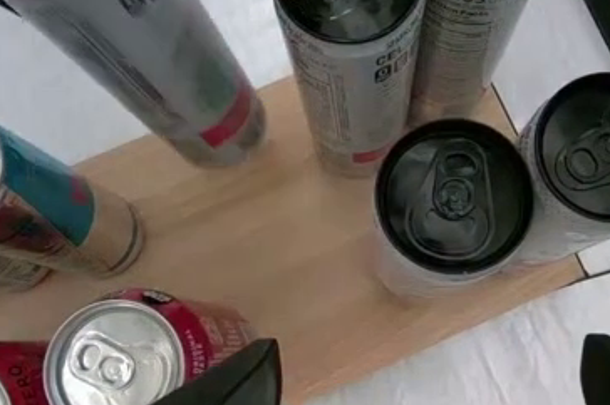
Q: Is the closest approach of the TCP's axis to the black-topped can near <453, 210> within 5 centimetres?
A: yes
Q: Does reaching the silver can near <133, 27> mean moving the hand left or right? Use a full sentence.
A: Measured against the claw, the silver can near <133, 27> lies left.
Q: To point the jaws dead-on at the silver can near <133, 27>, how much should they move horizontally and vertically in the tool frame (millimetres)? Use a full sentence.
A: To center the silver can near <133, 27> on the tool axis, the gripper moves 96 millimetres left and 72 millimetres up.
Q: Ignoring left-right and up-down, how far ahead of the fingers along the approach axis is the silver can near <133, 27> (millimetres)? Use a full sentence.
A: Ignoring sideways offset, the silver can near <133, 27> is ahead of the fingertips along the gripper's pointing direction by 107 millimetres.
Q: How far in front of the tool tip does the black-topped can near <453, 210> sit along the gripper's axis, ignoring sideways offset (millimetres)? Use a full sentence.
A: The along-axis distance from the fingertips to the black-topped can near <453, 210> works out to 82 millimetres.
